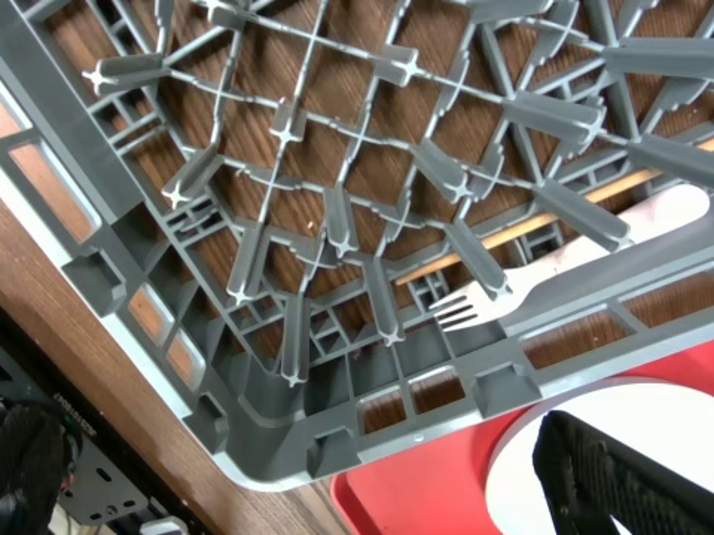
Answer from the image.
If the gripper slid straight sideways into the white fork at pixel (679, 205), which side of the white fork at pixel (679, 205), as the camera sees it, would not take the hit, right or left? Right.
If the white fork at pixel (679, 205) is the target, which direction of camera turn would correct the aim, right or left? Right.
